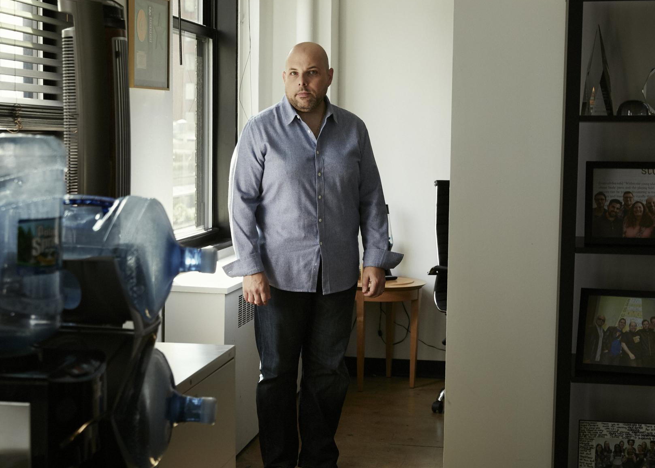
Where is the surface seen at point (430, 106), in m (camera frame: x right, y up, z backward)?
(0.59, 0.73, -4.77)

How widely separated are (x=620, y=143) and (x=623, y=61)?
0.78 ft

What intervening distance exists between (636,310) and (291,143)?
127 cm

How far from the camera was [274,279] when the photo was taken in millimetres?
2929

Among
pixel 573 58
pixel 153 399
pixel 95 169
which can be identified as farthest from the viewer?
pixel 573 58

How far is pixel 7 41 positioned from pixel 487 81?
4.58ft

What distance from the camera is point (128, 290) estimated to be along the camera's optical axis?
3.84 ft

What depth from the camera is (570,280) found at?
2247mm

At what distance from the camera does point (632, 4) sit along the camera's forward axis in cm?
242

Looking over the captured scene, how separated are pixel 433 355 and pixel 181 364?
335 centimetres

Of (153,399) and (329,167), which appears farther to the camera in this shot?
(329,167)

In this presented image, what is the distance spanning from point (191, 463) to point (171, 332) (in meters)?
1.48

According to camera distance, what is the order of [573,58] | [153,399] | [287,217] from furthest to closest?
[287,217], [573,58], [153,399]

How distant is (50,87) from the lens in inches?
101

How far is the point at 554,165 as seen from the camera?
2.42 m

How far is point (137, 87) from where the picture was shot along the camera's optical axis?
298cm

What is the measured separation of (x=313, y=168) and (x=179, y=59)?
124cm

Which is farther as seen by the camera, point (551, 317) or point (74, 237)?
point (551, 317)

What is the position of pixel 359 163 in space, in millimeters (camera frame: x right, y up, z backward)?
(117, 257, -3054)

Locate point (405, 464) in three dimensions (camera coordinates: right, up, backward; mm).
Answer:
(324, -958, -3444)

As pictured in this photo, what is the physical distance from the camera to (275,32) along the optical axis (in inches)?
186

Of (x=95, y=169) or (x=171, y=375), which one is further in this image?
(x=95, y=169)

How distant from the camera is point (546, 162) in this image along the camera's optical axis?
242 centimetres
